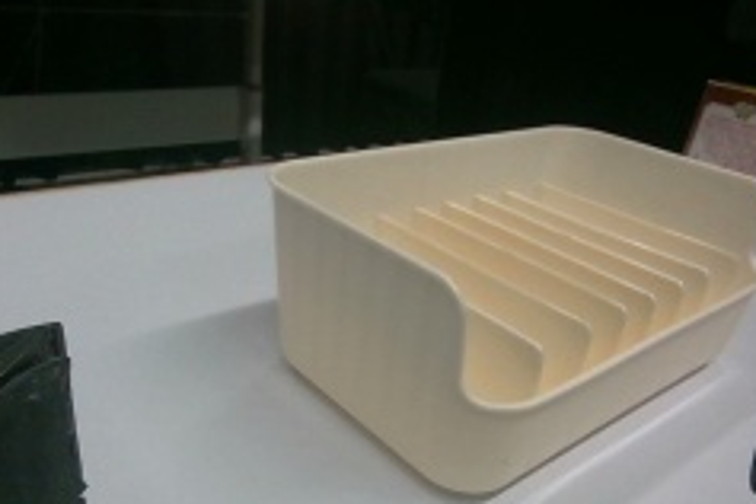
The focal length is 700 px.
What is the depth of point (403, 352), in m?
0.246
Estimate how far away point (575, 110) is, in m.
0.949
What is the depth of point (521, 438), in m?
0.246
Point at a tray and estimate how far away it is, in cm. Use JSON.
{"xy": [384, 326], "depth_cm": 25.0}
